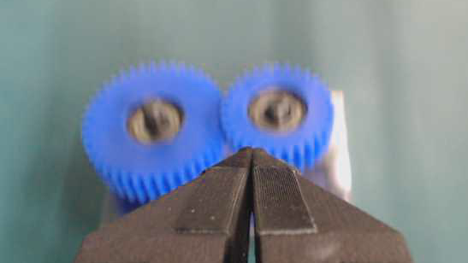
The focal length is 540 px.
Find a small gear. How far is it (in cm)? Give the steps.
Pixel: (276, 110)
Opposite edges: (226, 97), (331, 128)
Span in pixels = sqrt((331 - 226)**2 + (128 - 97)**2) = 109 px
True span ~ 5.9 cm
Distance from the camera = focal length * true span / span in pixels = 540 * 5.9 / 109 = 29.2 cm
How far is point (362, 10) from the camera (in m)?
0.429
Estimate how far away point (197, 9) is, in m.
0.436
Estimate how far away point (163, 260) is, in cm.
8.0
